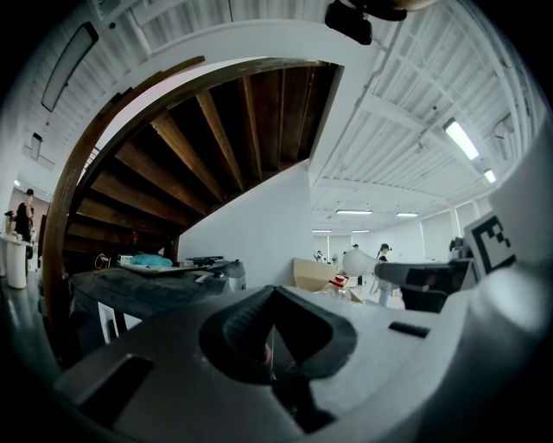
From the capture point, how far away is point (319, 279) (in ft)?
4.261

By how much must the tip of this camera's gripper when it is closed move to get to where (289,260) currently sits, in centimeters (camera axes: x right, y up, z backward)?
(17.5, -42.3, -141.1)

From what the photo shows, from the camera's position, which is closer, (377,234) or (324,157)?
(324,157)

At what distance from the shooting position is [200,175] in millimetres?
983

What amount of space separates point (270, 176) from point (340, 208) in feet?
9.960

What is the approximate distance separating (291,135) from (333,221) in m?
3.873

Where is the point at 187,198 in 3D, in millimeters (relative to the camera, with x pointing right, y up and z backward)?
(-840, 218, -1105)

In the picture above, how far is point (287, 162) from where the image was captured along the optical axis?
1662 millimetres

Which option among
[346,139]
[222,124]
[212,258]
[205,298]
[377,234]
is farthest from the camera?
[377,234]

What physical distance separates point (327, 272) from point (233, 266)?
1.042m

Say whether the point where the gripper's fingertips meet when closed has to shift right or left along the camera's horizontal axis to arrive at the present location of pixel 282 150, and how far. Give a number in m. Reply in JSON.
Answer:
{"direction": "right", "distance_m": 0.096}

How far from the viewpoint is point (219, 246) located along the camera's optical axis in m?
1.496

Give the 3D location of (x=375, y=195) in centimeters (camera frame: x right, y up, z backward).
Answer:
(265.3, 66.7, -289.7)

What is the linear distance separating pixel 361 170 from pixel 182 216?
9.612 feet

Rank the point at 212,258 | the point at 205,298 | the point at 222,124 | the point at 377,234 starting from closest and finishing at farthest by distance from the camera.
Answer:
1. the point at 205,298
2. the point at 222,124
3. the point at 212,258
4. the point at 377,234

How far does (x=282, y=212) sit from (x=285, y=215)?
54 millimetres

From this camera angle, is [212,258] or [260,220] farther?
[260,220]

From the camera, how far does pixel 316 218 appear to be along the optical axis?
4.322 meters

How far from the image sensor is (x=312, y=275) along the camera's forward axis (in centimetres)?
133.7

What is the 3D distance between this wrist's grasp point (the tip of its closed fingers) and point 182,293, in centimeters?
35.8

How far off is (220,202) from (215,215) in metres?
0.189

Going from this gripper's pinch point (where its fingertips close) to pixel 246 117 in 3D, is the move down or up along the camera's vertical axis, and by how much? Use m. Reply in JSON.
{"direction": "up", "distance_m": 0.783}

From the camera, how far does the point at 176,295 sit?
28.0 cm

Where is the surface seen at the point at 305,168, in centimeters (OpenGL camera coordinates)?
(45.0, 77.5, -179.7)

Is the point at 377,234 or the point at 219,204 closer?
the point at 219,204

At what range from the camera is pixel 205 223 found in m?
1.527

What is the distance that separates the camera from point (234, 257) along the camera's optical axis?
148.2 centimetres
